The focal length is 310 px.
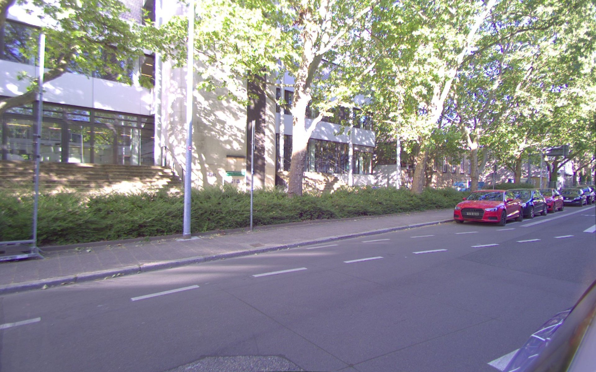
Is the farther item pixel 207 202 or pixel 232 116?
pixel 232 116

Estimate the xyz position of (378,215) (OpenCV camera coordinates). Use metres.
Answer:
(3.74, 1.43, 13.63)

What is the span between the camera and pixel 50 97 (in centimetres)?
1642

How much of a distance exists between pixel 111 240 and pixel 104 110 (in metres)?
14.3

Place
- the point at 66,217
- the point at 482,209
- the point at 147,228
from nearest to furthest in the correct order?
the point at 66,217 < the point at 147,228 < the point at 482,209

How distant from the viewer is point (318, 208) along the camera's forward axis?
37.3 feet

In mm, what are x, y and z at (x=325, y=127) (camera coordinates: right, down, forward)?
(3013, -5068, 29618)

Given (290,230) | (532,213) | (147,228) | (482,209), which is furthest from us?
(532,213)

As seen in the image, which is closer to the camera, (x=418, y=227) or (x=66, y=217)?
(x=66, y=217)

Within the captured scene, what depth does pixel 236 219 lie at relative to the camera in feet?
29.9

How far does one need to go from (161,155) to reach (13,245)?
39.8 ft

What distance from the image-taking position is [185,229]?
26.1ft

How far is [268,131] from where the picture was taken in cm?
1952

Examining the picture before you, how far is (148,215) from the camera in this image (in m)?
7.85

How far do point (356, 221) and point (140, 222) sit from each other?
7466 millimetres

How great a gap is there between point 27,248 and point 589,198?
3565cm

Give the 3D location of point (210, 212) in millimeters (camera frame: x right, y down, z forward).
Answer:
(-2468, 853, 9114)

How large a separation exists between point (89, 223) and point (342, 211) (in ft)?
28.3

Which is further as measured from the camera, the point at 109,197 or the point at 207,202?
the point at 207,202

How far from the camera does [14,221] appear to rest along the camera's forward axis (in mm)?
6215

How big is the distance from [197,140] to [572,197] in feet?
95.2

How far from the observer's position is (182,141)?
16497mm

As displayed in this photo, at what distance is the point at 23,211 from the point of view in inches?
256
